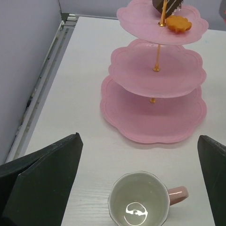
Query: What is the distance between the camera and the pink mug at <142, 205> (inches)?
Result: 13.8
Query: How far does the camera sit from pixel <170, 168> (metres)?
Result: 0.406
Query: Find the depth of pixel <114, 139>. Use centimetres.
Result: 45.3
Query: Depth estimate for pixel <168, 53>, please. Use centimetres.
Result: 45.5
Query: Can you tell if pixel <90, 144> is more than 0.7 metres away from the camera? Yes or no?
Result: No.
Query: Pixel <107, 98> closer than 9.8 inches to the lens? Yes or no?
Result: No.
